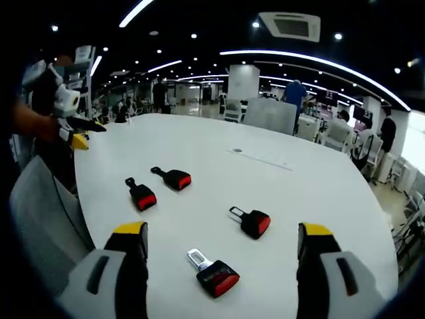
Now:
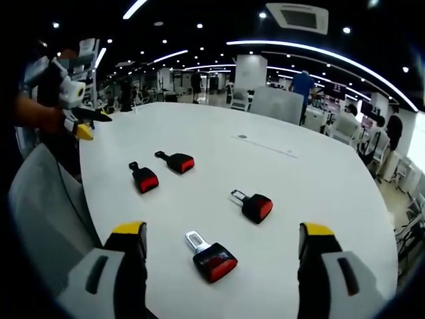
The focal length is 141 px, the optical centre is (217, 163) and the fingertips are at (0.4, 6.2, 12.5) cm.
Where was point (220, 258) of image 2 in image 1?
[223, 274]
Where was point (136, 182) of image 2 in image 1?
[133, 199]
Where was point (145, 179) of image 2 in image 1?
[142, 197]
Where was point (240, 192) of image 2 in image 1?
[238, 209]
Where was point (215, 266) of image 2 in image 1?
[219, 282]
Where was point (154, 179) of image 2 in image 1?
[152, 197]
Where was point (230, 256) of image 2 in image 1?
[233, 272]
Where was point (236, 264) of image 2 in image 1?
[238, 279]
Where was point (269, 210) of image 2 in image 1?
[267, 225]
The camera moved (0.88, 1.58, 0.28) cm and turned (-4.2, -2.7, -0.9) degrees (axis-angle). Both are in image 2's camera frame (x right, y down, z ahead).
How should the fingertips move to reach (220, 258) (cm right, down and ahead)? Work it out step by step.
Match in image 1: (223, 274)
Lens distortion: too large to triangulate
Depth by eye: about 15.4 cm
Right of the camera: about 0.3 cm
Down from the camera: about 12.4 cm
Offset = (right, down, depth) - fingertips = (0.3, 12.4, 15.4) - (0.4, 6.2, 12.5) = (-0.1, 6.2, 2.9) cm
If I closed now, would that point be between the fingertips? no
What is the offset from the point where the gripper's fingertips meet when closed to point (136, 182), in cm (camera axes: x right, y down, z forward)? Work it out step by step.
Match in image 1: (133, 199)
Lens distortion: too large to triangulate
Depth by eye: about 28.2 cm
Right of the camera: about -18.6 cm
Down from the camera: about 4.3 cm
Offset = (right, down, depth) - fingertips = (-18.6, 4.3, 28.2) - (0.4, 6.2, 12.5) = (-19.0, -1.9, 15.7) cm
If I closed now, would that point be between the fingertips? no
